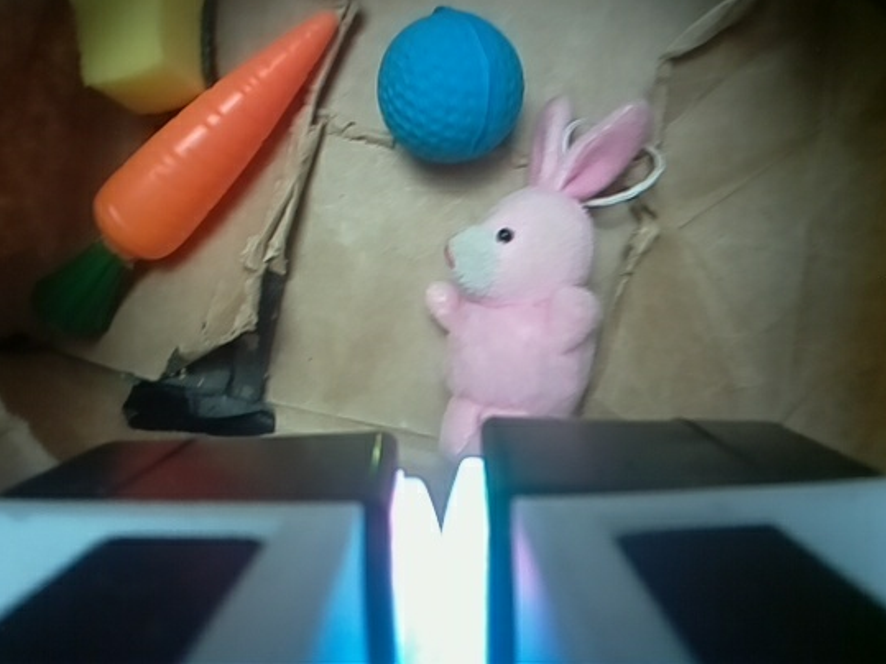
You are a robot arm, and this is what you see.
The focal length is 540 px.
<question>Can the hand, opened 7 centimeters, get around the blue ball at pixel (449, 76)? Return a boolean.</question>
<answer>True</answer>
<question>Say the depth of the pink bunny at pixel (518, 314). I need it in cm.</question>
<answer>It's about 13.9 centimeters away.</answer>
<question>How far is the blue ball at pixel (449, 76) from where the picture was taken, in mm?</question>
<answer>Looks like 137 millimeters.</answer>
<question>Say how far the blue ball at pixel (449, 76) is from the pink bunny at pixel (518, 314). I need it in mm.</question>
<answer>Roughly 63 millimeters.</answer>
